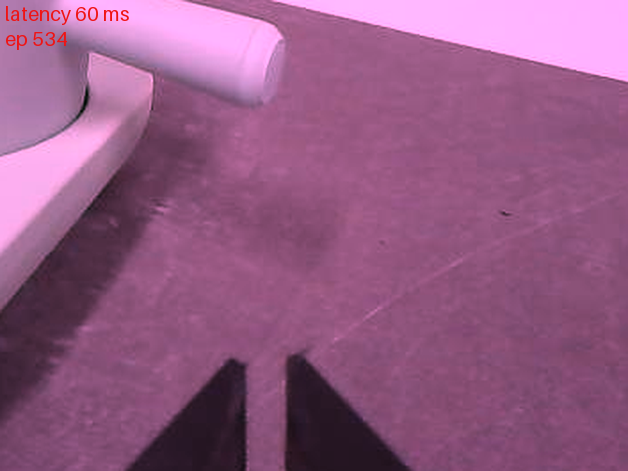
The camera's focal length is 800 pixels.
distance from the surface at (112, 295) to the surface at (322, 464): 25.9 cm
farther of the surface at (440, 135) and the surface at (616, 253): the surface at (440, 135)
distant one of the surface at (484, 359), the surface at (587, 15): the surface at (587, 15)
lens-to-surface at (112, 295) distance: 33.5 cm
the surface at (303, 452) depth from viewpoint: 10.0 cm
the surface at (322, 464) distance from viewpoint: 9.0 cm
